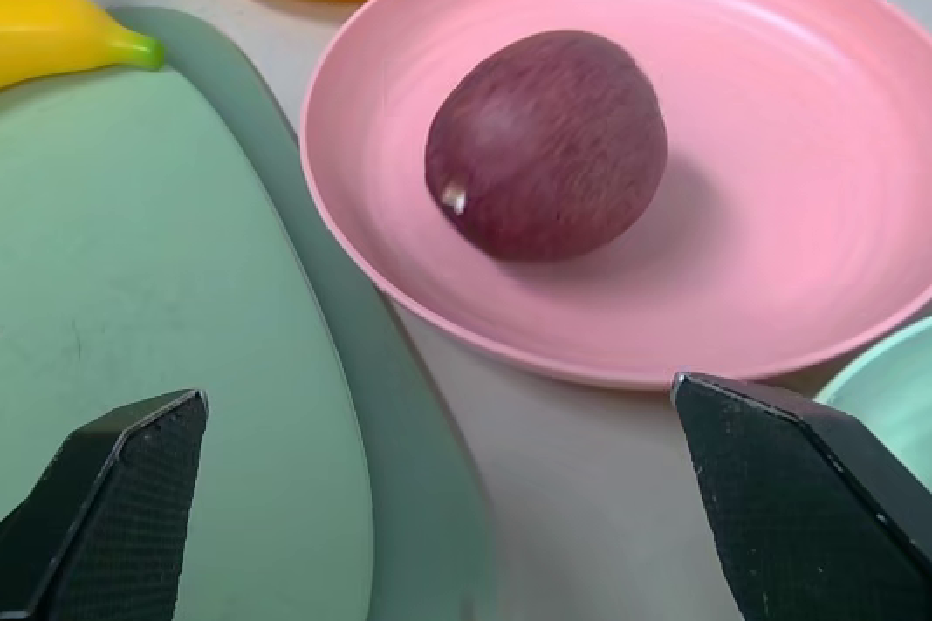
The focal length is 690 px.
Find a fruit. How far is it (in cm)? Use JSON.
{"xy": [548, 140], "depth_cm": 16.5}
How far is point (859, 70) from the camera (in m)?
0.21
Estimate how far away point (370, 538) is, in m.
0.17
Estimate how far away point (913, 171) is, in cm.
18.7
